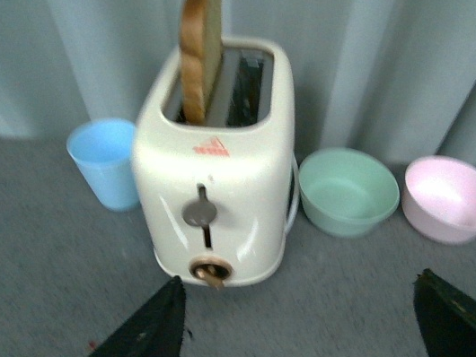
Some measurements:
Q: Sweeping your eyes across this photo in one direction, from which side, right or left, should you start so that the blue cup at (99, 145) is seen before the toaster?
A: left
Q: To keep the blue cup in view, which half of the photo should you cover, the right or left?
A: right
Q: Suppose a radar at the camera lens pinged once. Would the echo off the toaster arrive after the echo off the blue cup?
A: no
